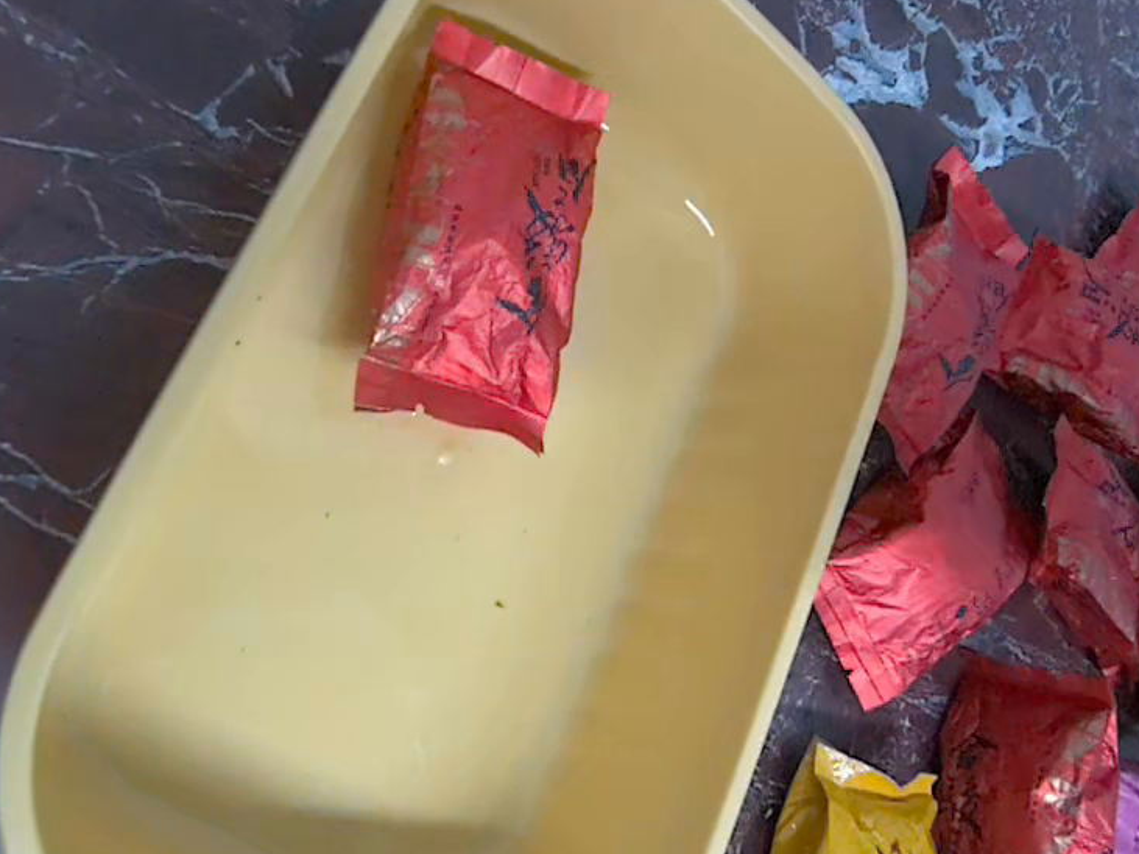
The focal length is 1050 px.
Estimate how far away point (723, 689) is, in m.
0.272
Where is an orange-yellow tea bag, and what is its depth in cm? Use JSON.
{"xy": [857, 823], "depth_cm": 32.8}
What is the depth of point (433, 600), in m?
0.286
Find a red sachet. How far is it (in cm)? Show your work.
Position in the image: (504, 134)
Edge pixels: (451, 423), (518, 53)
Size in the image = sqrt((518 - 451)^2 + (423 - 53)^2) = 376 px
True size ≈ 9.8 cm
Depth = focal length * true size / size in the image = 1050 * 9.8 / 376 = 27.4 cm
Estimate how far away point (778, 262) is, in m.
0.324
